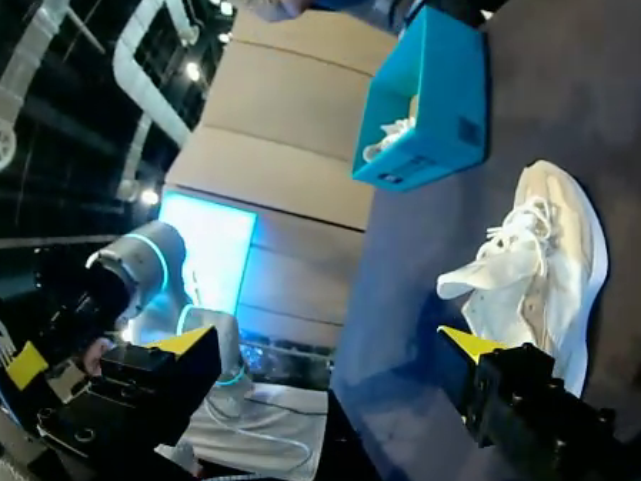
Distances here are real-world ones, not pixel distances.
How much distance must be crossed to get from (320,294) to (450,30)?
6.400 feet

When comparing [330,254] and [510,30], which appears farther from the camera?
[330,254]

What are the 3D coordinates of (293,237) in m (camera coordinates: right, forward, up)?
(-0.187, 2.069, 0.019)

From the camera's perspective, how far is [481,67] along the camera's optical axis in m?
0.439

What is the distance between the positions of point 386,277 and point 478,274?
22.17 inches

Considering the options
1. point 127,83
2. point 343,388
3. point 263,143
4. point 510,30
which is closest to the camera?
point 510,30

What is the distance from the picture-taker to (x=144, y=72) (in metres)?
4.386

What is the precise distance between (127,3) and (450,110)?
541.5cm

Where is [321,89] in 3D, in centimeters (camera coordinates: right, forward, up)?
(0.8, 229.6, 126.4)

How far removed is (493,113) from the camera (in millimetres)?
421

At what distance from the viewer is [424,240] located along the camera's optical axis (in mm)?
597

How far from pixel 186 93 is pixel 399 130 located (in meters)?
6.080

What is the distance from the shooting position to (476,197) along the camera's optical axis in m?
0.449

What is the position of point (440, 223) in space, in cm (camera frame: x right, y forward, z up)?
(23.3, 55.2, 3.1)

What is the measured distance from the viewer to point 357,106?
234.8 centimetres

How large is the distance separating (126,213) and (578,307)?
6718mm

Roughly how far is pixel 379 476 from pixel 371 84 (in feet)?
3.231

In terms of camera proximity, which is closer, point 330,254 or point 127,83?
point 330,254

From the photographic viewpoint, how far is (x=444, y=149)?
0.442 m

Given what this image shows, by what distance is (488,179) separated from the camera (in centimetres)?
42.1

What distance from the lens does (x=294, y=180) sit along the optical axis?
216.9 cm

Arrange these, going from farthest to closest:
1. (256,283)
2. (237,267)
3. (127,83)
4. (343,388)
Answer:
(127,83)
(256,283)
(237,267)
(343,388)

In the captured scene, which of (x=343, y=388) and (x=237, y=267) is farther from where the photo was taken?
(x=237, y=267)
